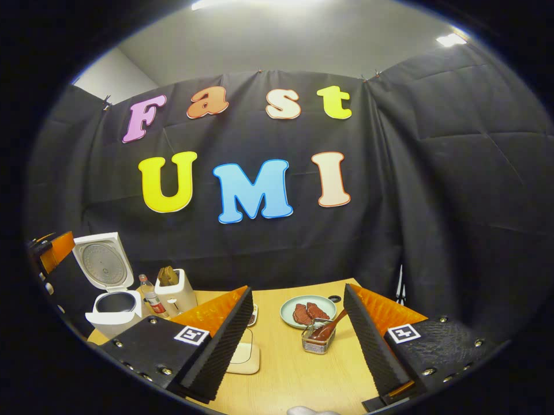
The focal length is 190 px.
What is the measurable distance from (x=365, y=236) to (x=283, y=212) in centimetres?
47.0

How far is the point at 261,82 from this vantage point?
33.73 inches

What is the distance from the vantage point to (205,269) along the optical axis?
2.772 feet

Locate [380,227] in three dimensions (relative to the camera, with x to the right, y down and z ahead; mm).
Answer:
(550, 124, 888)

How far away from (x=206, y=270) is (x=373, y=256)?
0.876 metres

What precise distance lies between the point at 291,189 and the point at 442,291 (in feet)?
3.053

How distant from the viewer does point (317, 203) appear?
90.4 cm

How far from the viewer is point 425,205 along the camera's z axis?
2.217 feet

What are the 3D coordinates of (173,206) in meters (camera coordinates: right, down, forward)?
(-0.504, -0.007, 0.805)

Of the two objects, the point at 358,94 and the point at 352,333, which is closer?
the point at 352,333

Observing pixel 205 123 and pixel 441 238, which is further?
pixel 205 123

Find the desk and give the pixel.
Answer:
[285, 375]

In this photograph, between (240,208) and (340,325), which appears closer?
(340,325)

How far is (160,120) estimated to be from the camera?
0.769m

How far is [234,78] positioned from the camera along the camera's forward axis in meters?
0.828

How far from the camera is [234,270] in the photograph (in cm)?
86.4

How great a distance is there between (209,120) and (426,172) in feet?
3.663

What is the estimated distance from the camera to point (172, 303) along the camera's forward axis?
504 millimetres

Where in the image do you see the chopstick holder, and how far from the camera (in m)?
(318, 341), 0.353 m
